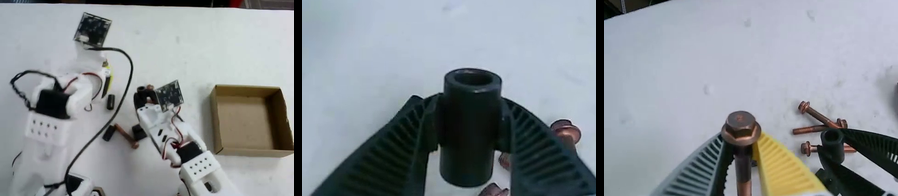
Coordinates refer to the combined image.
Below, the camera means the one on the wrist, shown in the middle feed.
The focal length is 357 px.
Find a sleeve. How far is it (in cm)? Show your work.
Position in the image: (470, 123)
Endpoints: (456, 185), (480, 69)
Apparent span = sqrt((480 - 456)**2 + (185 - 69)**2) = 118 px
Actual span ~ 4.1 cm
Depth = focal length * actual span / apparent span = 357 * 4.1 / 118 = 12.4 cm
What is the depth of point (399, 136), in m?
0.10
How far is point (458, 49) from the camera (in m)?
0.29
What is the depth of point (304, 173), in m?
0.22
